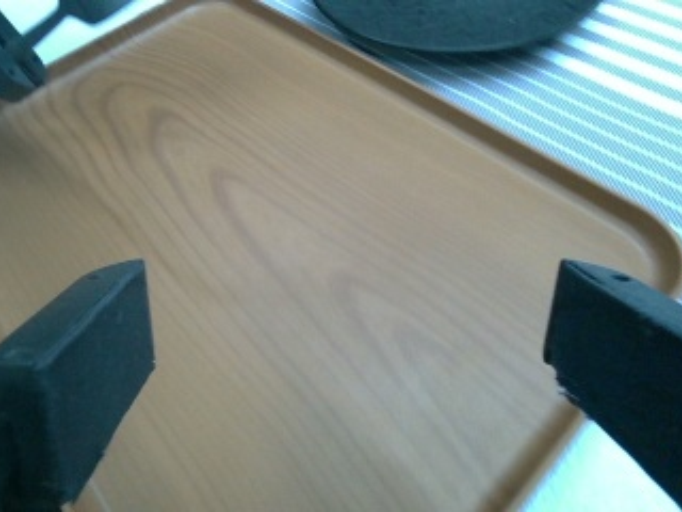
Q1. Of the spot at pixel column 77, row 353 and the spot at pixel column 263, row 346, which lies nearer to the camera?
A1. the spot at pixel column 77, row 353

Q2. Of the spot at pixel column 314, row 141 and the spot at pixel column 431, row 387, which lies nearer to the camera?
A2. the spot at pixel column 431, row 387

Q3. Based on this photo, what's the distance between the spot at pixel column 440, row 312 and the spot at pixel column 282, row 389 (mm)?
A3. 77mm

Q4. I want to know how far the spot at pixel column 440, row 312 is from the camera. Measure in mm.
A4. 211mm

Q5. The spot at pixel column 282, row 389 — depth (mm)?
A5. 194mm

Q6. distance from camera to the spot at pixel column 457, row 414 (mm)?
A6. 188mm

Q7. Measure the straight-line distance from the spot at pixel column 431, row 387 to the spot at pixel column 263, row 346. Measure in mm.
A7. 74mm

